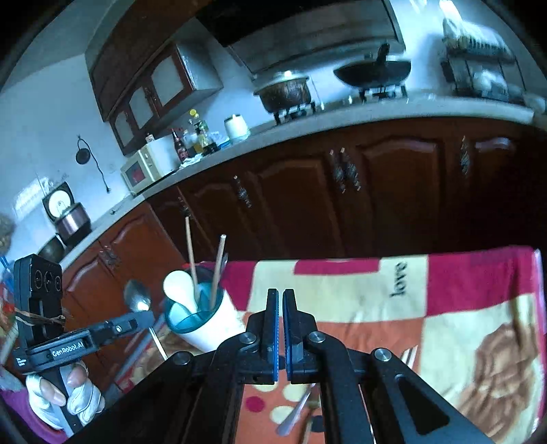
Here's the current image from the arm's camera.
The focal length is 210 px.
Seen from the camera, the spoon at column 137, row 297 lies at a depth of 6.9 inches.
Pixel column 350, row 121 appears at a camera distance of 19.9 inches.
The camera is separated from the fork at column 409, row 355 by 8.8 inches.
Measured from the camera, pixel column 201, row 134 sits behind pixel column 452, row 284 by 28.5 inches.
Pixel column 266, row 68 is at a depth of 34.5 inches.
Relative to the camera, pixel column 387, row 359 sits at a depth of 2.5 inches.
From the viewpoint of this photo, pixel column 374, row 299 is 12.2 inches away.
